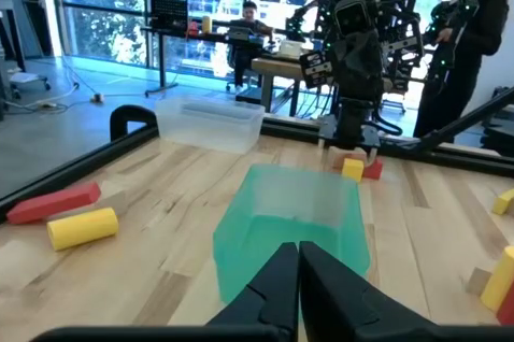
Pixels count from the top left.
Q1. Would lifting the yellow block @ (509, 267) straight up in the picture leave it on the left side of the image?
A1. no

Q2. If a text caption were centered exactly between the yellow cylinder @ (73, 230) and the yellow block @ (509, 267), on which side of the caption would the yellow cylinder @ (73, 230) be: right or left?
A2. left

